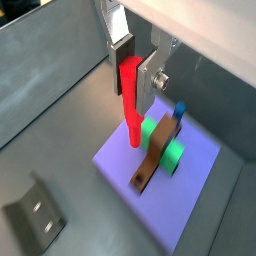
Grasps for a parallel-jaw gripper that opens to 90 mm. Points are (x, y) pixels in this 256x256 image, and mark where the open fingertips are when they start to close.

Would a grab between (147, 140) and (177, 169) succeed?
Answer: Yes

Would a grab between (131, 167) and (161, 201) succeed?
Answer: No

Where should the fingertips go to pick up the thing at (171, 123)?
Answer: [[149, 132], [183, 163]]

